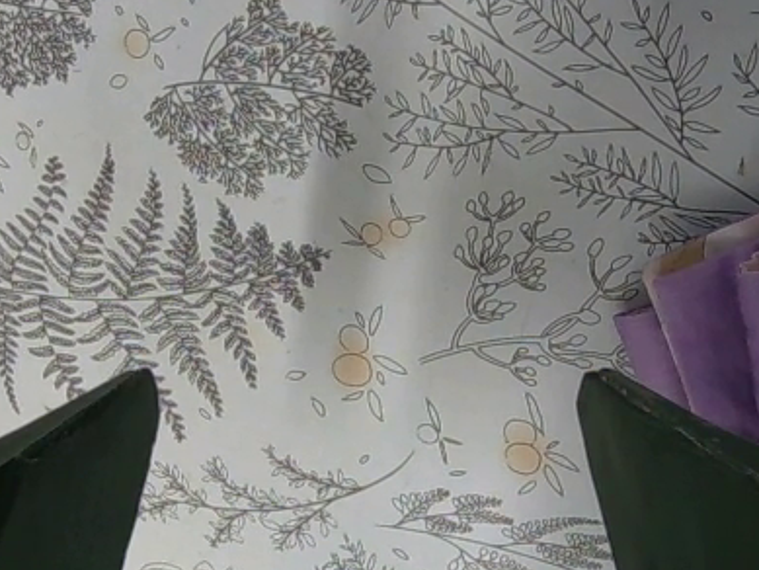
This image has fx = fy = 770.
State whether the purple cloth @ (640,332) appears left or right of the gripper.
It's right for the purple cloth @ (640,332).
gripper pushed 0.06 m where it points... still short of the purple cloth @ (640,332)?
no
